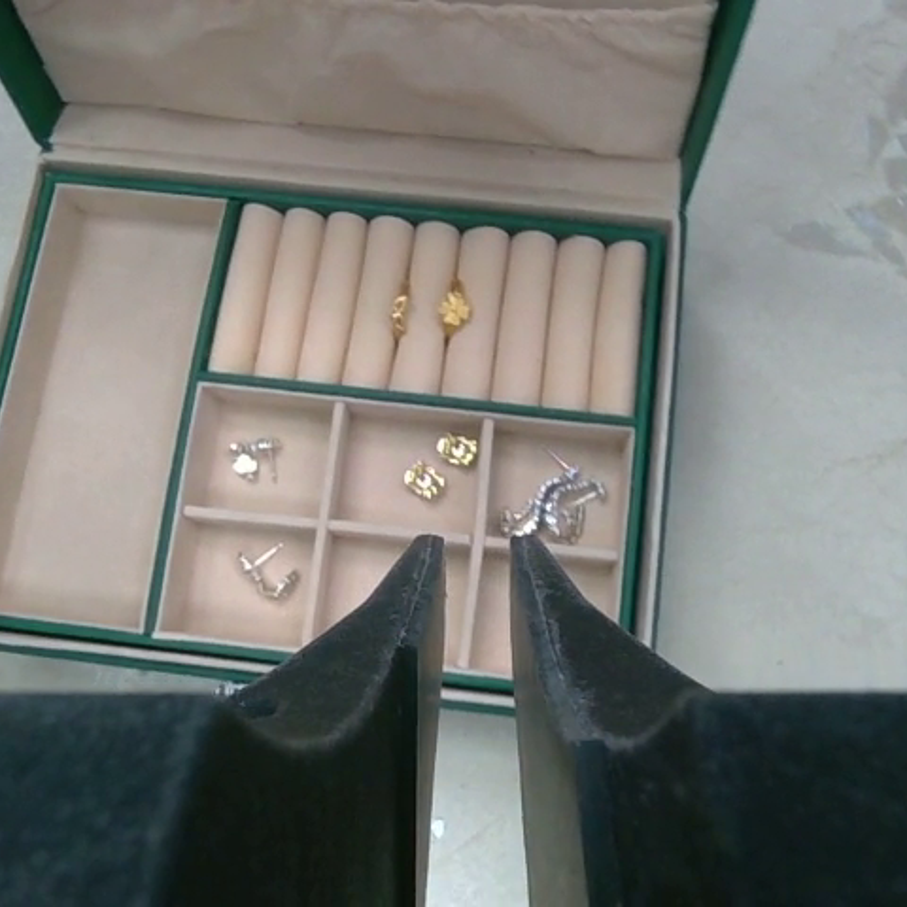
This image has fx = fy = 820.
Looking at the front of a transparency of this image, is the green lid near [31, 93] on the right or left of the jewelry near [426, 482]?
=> Left
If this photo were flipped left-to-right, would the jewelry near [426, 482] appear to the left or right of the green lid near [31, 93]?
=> Left
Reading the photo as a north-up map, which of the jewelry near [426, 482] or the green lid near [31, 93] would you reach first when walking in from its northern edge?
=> The green lid
